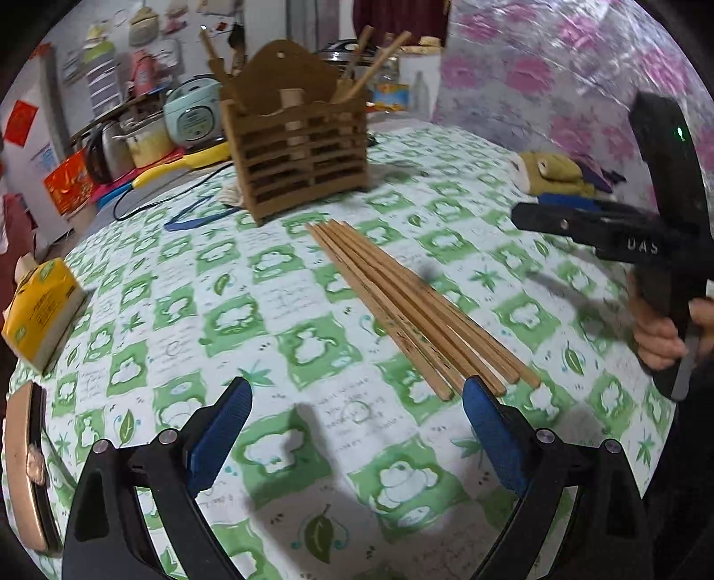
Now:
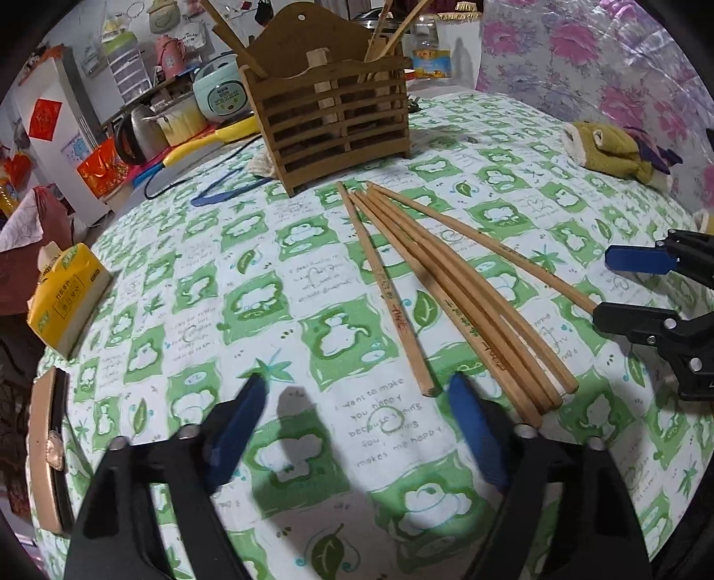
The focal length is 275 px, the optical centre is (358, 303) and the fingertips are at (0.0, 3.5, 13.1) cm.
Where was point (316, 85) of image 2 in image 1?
[288, 124]
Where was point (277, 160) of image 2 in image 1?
[250, 192]
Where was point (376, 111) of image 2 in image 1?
[339, 149]
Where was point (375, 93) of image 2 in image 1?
[339, 132]
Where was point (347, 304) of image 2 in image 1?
[316, 320]
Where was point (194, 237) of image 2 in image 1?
[169, 260]
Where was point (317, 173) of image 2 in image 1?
[284, 205]
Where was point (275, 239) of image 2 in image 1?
[248, 265]
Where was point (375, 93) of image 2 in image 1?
[338, 132]
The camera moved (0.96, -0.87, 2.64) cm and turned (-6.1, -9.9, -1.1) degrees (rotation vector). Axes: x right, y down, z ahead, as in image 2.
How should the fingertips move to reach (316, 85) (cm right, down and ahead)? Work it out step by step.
In image 1: (288, 124)
Lens distortion: too large to triangulate
Depth by eye ≈ 17.7 cm
Right of the camera ≈ -3.6 cm
Down from the camera ≈ -18.5 cm
From the fingertips = (right, down, depth) − fingertips = (-3.6, -18.5, 17.7) − (0.0, 3.5, 13.1) = (-3.6, -22.0, 4.6) cm
Between the fingers? no
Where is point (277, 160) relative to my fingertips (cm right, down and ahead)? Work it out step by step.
In image 1: (250, 192)
Lens distortion: too large to triangulate
Depth by eye ≈ 21.5 cm
Right of the camera ≈ -7.3 cm
Down from the camera ≈ -12.9 cm
From the fingertips = (right, down, depth) − fingertips = (-7.3, -12.9, 21.5) − (0.0, 3.5, 13.1) = (-7.3, -16.4, 8.4) cm
Between the fingers? no
